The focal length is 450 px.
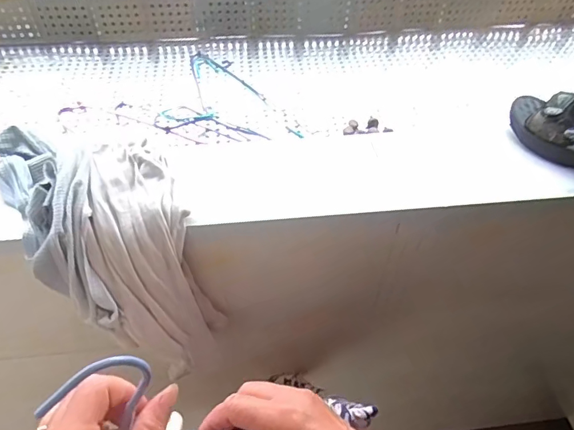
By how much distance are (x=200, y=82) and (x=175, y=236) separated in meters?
0.540

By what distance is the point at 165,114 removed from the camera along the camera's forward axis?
83.0cm

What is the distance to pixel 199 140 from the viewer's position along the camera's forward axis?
2.587 feet

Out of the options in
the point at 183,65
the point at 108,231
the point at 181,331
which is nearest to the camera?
the point at 108,231

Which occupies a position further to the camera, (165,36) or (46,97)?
(165,36)

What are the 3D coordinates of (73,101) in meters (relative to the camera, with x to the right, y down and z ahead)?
(-0.404, -0.216, 0.864)

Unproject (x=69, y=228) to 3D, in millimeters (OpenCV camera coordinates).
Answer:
(-196, 12, 411)

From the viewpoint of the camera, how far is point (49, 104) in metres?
0.851

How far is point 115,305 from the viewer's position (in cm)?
43.4

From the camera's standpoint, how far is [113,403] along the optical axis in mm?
278

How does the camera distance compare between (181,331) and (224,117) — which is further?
(224,117)

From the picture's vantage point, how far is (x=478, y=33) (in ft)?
3.507

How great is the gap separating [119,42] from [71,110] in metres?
0.258

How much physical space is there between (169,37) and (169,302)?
764mm

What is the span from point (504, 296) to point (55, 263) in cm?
83.3

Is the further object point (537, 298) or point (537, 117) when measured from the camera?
point (537, 298)

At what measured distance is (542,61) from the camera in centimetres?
105.6

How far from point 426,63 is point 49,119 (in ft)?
2.560

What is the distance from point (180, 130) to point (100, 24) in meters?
0.380

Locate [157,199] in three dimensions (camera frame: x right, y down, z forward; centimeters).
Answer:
(-12.5, -1.5, 44.0)

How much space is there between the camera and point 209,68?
36.83 inches

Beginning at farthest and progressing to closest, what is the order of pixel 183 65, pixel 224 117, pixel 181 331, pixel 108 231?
1. pixel 183 65
2. pixel 224 117
3. pixel 181 331
4. pixel 108 231

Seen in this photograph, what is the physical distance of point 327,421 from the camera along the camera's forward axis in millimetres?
315
